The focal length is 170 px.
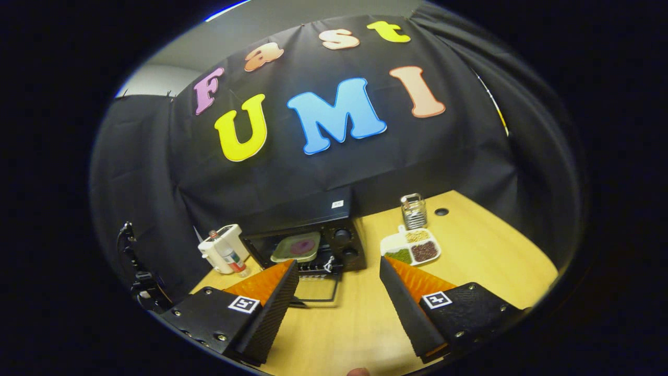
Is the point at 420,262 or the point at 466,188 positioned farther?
the point at 466,188

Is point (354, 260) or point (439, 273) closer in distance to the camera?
point (439, 273)

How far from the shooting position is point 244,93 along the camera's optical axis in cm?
61.1

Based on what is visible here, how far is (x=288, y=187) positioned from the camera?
77.6 centimetres

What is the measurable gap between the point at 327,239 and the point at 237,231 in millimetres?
508

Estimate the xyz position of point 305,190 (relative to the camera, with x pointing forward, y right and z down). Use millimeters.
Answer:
(775, -139, -9)

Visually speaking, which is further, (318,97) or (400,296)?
(318,97)

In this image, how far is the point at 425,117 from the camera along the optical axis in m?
0.61

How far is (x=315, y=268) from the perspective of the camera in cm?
42.3

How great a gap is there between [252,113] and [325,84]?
0.37 meters

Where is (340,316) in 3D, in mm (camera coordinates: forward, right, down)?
(282, 12, 322)

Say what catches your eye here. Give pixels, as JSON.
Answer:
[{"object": "wire holder", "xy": [414, 211]}, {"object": "black electric oven", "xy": [308, 233]}]

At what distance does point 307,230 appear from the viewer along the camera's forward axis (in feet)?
1.27

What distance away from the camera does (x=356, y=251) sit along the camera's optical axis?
1.364 feet

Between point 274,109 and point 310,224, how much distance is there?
2.015ft

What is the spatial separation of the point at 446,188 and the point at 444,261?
531mm

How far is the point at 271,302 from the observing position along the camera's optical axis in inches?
2.84

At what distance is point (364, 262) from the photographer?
43.2 cm
